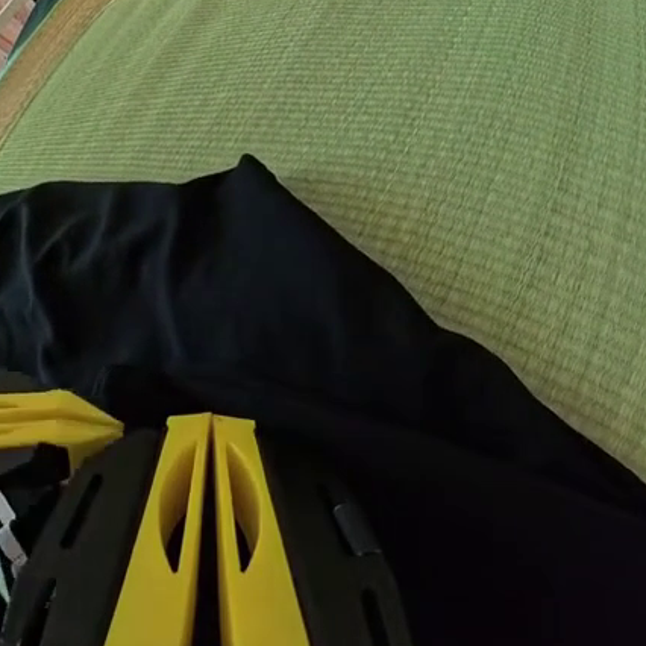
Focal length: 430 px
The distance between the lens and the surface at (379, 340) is 0.173m.
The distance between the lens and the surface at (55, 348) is 0.245m.
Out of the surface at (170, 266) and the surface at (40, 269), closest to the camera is the surface at (170, 266).
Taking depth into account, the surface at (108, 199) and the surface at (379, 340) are 0.230m apart.
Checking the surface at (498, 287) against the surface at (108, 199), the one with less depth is the surface at (498, 287).
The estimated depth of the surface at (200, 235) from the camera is 0.235m.
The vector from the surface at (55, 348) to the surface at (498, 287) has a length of 0.258m.
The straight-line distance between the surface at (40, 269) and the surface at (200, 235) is 0.140m.
